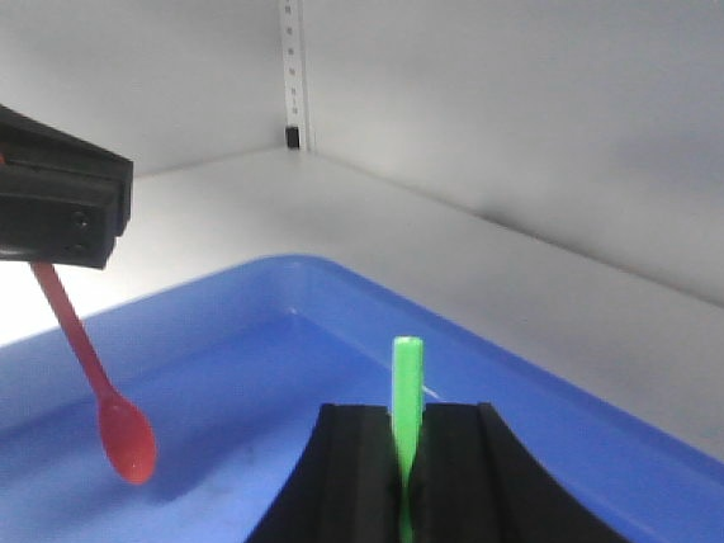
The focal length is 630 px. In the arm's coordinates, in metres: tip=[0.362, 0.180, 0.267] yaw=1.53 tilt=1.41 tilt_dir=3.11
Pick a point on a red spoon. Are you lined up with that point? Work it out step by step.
Red spoon: pixel (128, 438)
Where the gripper would land, going straight down: (403, 437)
Error right in the image ≈ -0.104 m
Error up in the image ≈ 0.090 m
Image right, in the arm's axes = (cos(yaw), sin(yaw)) = (cos(1.53), sin(1.53)) = (0.041, 0.999)
Image up, in the arm's axes = (-sin(yaw), cos(yaw)) = (-0.999, 0.041)
Move = error right · image right + error up · image up = -0.104 · (0.041, 0.999) + 0.090 · (-0.999, 0.041) = (-0.094, -0.100) m
New position = tip + move = (0.362, 0.180) + (-0.094, -0.100) = (0.268, 0.080) m
Distance to move = √((-0.094)² + (-0.100)²) = 0.137 m
Lined up (within 0.02 m)? 0.137 ≥ 0.02, so no
